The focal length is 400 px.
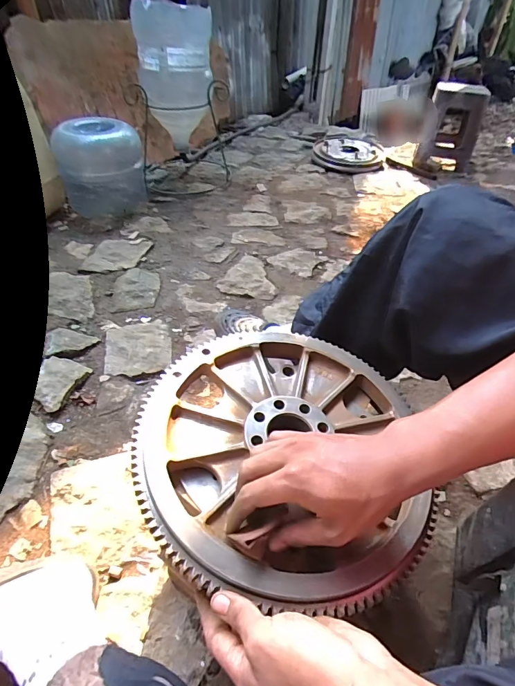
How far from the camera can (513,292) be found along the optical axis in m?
0.362

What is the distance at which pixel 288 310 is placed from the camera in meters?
1.000

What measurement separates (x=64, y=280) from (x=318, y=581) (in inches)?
36.25

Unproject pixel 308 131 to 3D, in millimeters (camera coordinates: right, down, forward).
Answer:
(255, -1061, 2003)

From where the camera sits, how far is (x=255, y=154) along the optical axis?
1.703m

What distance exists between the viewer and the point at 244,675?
0.275 meters

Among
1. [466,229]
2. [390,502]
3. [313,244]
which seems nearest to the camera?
[390,502]

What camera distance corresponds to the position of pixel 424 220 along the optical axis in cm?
40.4

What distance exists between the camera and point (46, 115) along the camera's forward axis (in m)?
1.188

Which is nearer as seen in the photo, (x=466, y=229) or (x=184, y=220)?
(x=466, y=229)

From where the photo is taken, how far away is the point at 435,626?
1.770 feet

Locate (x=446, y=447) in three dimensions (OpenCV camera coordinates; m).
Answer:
(0.144, 0.080, 0.303)

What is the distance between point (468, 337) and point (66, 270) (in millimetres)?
983

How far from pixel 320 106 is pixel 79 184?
1.760 metres

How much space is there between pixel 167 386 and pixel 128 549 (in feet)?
0.975

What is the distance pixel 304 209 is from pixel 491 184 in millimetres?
904

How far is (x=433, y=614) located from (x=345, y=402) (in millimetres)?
338

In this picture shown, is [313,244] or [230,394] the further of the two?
[313,244]

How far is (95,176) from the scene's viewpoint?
3.858 feet

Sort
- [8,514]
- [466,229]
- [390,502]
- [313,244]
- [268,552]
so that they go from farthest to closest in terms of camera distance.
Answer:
1. [313,244]
2. [8,514]
3. [466,229]
4. [268,552]
5. [390,502]

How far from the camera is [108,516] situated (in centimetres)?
60.2

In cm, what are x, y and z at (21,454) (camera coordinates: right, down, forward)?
(-39.4, 18.6, 66.5)

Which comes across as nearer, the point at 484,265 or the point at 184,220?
the point at 484,265
